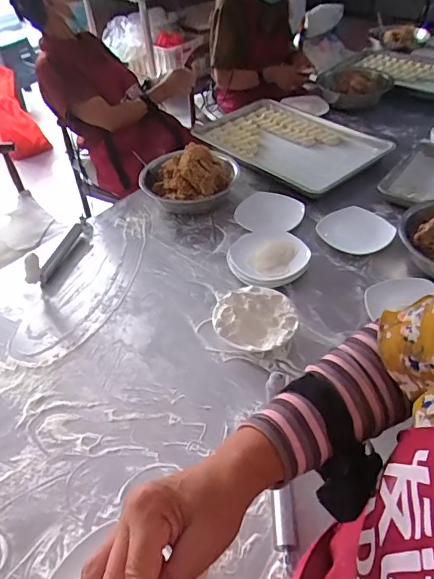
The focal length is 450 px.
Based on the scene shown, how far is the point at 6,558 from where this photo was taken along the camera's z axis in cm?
68.7

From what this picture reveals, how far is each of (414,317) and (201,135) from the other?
1.434 metres

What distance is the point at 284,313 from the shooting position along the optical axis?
3.083 feet

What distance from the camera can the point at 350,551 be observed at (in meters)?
0.405

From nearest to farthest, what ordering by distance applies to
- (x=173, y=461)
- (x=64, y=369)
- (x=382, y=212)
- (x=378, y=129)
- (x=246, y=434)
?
(x=246, y=434) < (x=173, y=461) < (x=64, y=369) < (x=382, y=212) < (x=378, y=129)

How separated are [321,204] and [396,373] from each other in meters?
0.963

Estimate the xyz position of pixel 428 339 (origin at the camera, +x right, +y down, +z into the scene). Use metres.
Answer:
(0.172, 0.041, 0.366)

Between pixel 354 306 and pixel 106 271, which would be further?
pixel 106 271

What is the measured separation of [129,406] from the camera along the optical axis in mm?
869

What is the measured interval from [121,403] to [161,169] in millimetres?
758

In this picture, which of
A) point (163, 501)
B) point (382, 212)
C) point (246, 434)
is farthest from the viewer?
point (382, 212)

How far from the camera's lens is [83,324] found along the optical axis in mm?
1033

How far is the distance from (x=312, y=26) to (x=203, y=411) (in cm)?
226.4

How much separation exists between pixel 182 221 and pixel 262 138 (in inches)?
20.73

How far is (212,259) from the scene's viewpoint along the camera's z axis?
46.50 inches

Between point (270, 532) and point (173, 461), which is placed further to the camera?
point (173, 461)

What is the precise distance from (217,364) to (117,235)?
546 millimetres

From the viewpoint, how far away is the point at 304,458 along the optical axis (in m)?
0.357

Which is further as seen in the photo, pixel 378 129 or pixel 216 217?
pixel 378 129

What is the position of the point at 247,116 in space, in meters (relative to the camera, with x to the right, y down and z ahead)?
(0.116, -0.657, 1.712)

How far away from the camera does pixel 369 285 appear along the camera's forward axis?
42.11 inches

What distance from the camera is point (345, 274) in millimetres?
1095

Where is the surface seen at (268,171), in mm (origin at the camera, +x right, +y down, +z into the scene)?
(165, -380, 1450)
